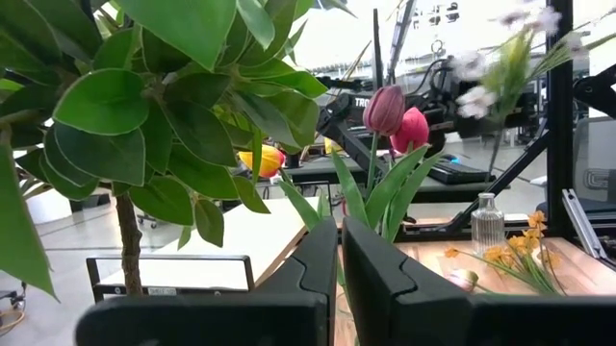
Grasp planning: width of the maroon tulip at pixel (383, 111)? 34 millimetres.
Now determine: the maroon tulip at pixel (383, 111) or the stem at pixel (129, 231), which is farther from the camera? The maroon tulip.
